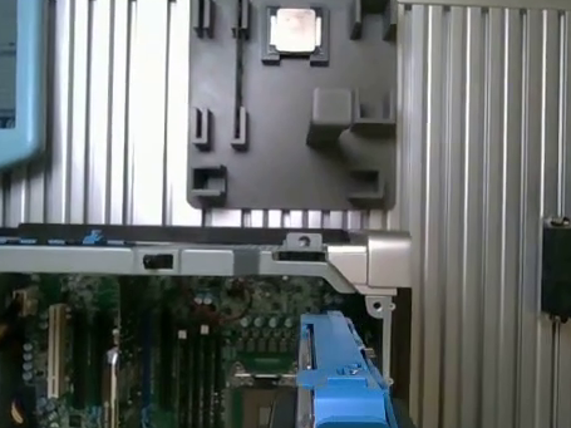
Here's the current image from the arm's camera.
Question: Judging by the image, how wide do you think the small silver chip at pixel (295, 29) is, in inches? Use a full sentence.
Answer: Measured across, the small silver chip at pixel (295, 29) comes to 1.9 inches.

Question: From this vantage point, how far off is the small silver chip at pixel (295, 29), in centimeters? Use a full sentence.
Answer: Seen from the camera, the small silver chip at pixel (295, 29) lies at a depth of 47.6 centimeters.

